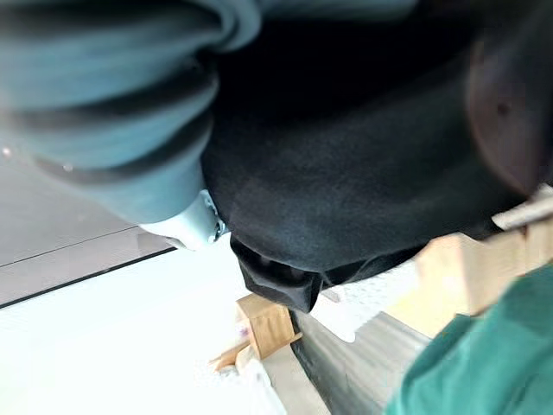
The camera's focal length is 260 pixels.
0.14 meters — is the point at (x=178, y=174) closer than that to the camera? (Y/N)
Y
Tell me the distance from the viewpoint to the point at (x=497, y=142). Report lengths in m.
0.095 meters
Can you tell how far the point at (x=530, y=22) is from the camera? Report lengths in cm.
7.4 centimeters
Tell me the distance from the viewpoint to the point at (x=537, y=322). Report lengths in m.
0.149 meters
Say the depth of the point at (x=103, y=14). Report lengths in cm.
3.9 centimeters
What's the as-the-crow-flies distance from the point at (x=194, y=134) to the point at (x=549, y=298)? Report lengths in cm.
22.2 centimeters
